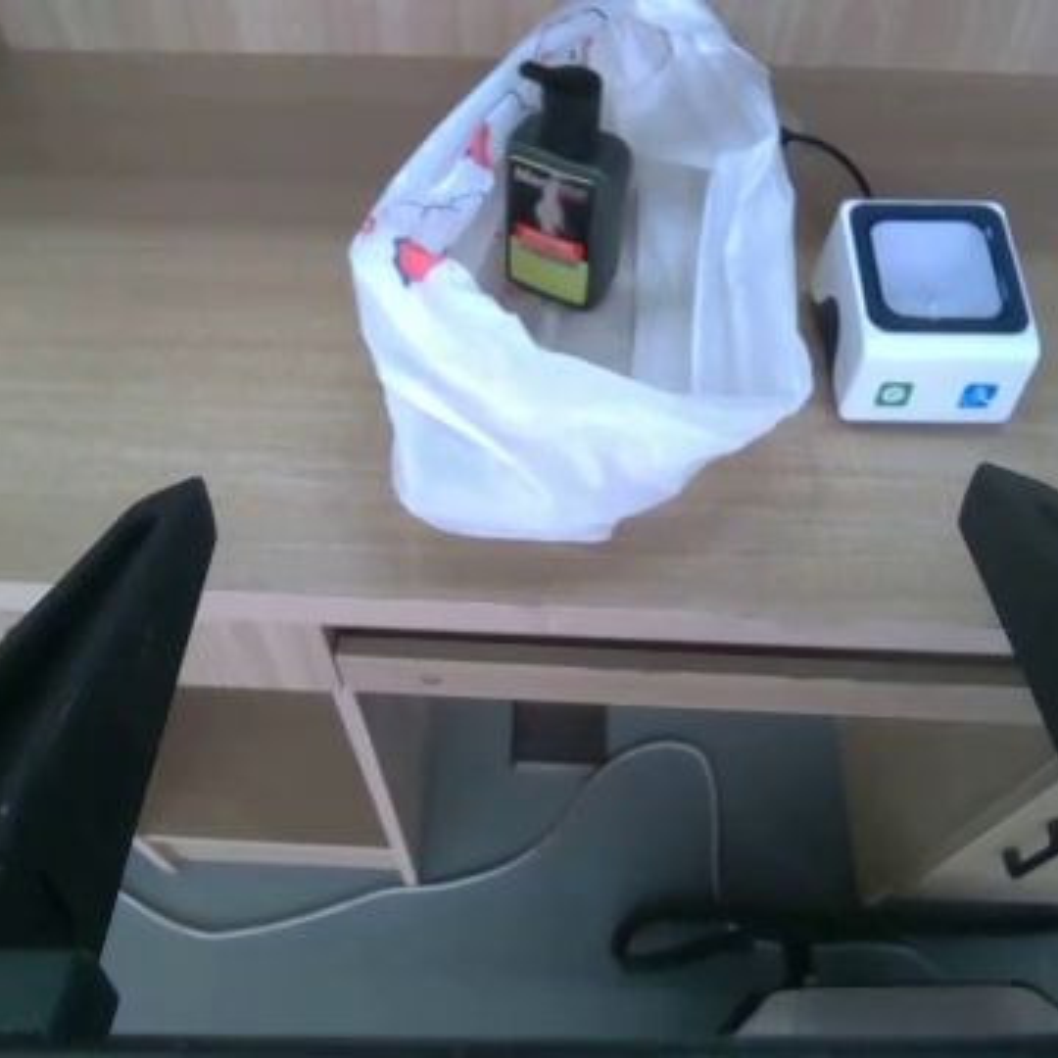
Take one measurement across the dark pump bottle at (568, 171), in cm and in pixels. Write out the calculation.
Real size ≈ 13.2 cm
Edges: (557, 299), (578, 65)
Apparent size = √((578 − 557)² + (299 − 65)²) = 235 px
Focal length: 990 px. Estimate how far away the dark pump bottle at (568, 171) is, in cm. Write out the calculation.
Distance = focal length × real size / apparent size = 990 × 13.2 / 235 = 55.6 cm
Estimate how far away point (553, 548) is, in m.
0.50
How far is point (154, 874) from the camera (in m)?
1.12
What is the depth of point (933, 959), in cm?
107.4
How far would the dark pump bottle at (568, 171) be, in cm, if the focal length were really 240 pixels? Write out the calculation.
Distance = focal length × real size / apparent size = 240 × 13.2 / 235 = 13.5 cm
